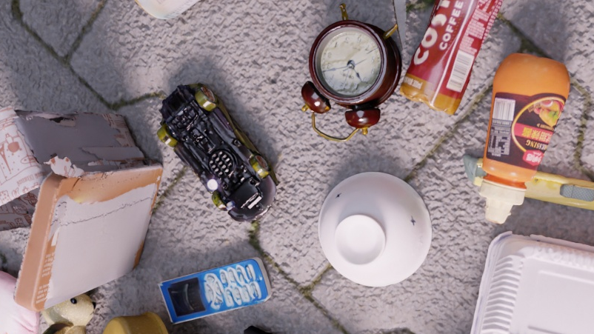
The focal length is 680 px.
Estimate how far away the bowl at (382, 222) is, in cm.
66.0
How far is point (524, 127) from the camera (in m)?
0.57
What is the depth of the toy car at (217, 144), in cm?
69.3
